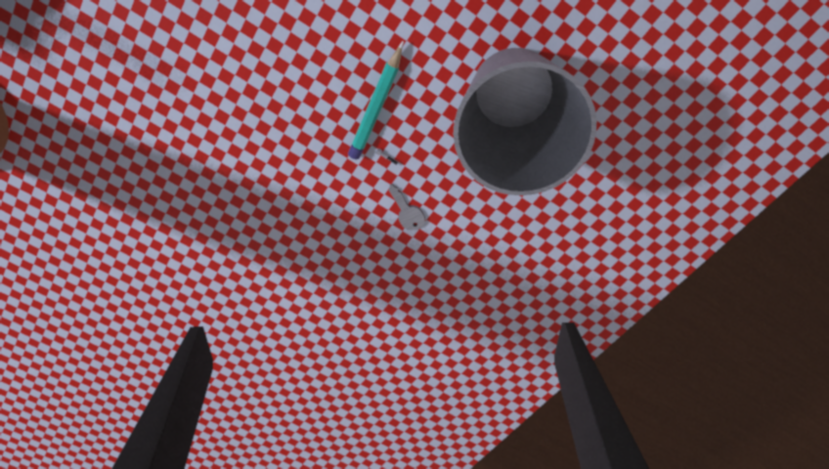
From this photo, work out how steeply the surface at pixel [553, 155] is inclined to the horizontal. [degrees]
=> 81°
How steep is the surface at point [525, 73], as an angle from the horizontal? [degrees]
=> 0°
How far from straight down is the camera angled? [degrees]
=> 31°
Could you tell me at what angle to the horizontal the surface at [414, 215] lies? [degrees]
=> 0°
